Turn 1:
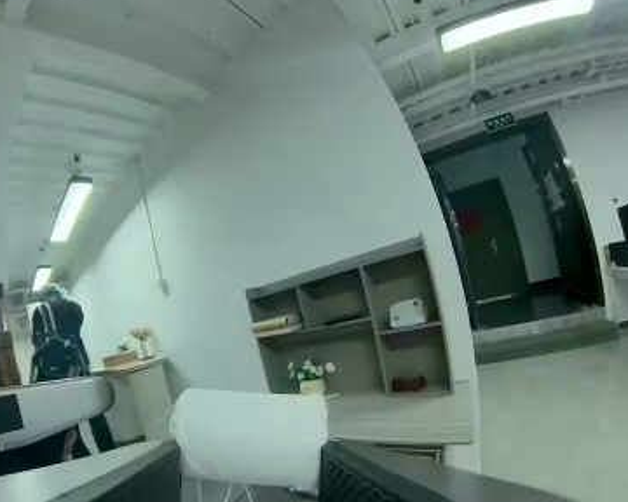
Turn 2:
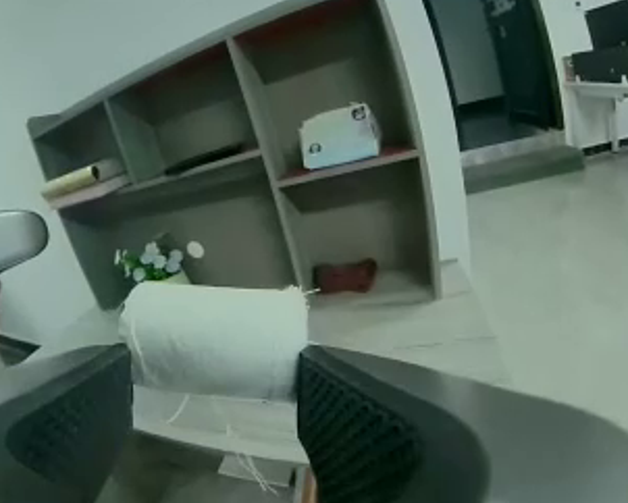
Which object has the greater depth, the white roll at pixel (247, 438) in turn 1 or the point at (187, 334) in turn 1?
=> the point at (187, 334) in turn 1
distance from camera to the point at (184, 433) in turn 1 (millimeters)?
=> Around 82 millimeters.
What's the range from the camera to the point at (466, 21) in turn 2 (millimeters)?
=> Depth: 2863 millimeters.
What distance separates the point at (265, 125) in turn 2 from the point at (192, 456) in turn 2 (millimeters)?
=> The distance is about 937 millimeters.
